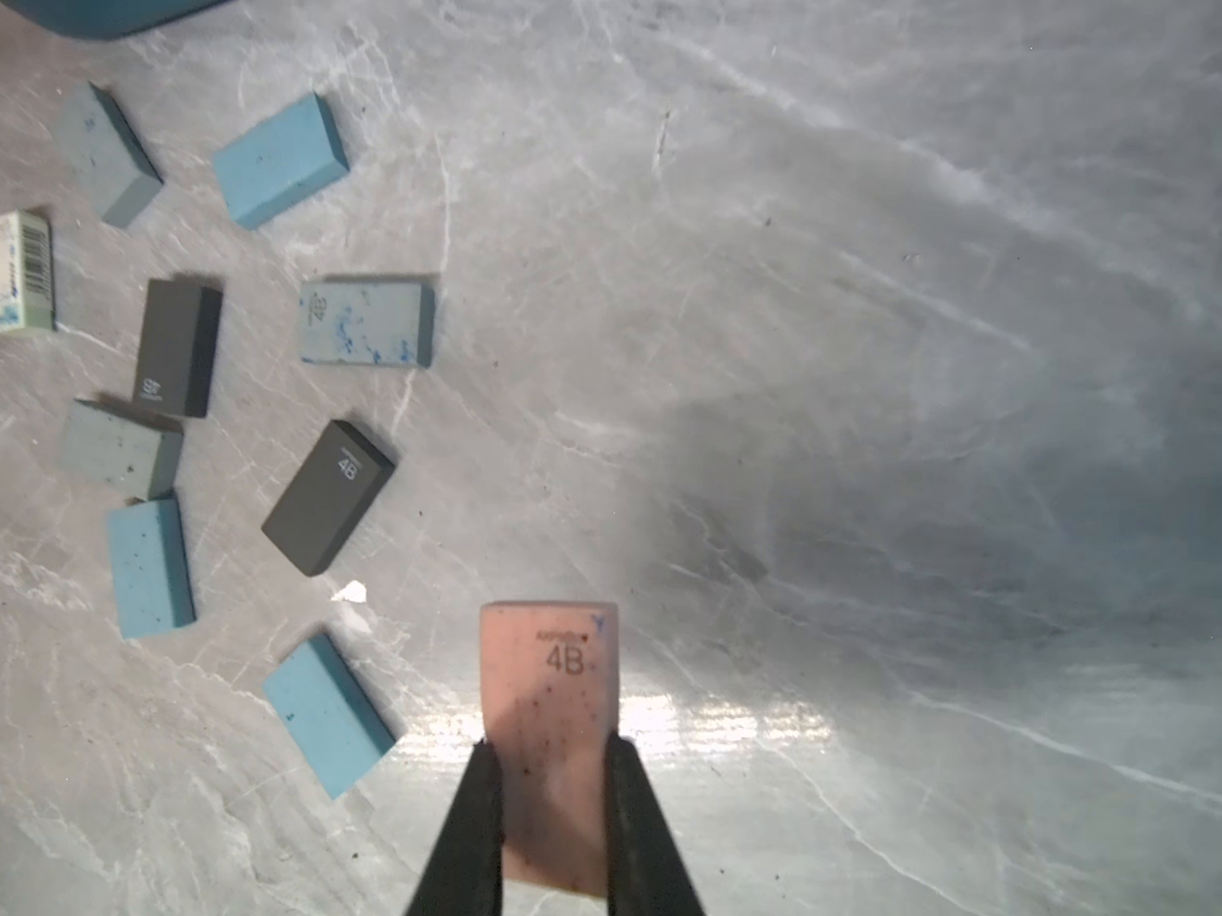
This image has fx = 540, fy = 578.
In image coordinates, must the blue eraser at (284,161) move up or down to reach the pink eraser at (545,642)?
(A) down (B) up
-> A
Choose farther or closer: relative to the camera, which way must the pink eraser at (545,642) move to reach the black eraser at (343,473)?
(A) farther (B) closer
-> A
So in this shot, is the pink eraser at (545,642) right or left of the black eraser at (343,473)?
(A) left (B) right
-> B
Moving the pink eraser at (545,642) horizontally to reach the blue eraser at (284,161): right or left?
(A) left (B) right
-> A
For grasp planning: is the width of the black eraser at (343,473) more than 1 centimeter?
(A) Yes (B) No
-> A
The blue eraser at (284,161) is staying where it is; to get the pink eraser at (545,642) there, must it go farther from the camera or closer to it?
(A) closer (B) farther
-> B
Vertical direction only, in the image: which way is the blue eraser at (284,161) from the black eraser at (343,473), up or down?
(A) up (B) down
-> A
